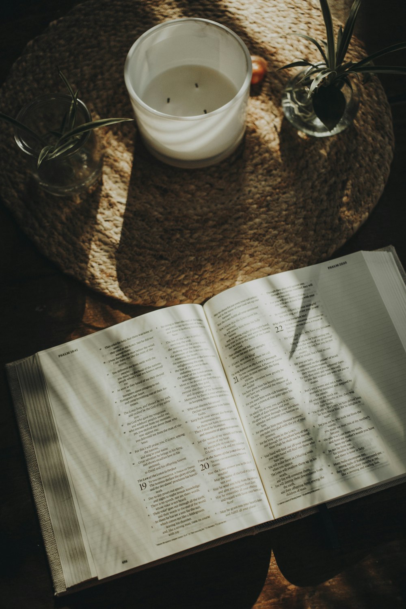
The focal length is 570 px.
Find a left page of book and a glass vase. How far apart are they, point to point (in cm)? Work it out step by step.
Left page of book: at (152, 438), depth ≈ 48.9 cm
Glass vase: at (68, 163), depth ≈ 52.1 cm
Offset in the image plane ≈ 25.8 cm
Depth offset = 52.1 - 48.9 = 3.2 cm
Total distance = sqrt(offset in the image plane^2 + depth offset^2) = sqrt(25.8^2 + 3.2^2) = 26.0 cm
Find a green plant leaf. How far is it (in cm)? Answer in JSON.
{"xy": [92, 126], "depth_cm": 46.8}
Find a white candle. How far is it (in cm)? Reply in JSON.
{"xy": [190, 90], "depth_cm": 50.5}
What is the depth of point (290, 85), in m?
0.54
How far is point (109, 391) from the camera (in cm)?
49.9
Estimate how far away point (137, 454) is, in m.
0.49
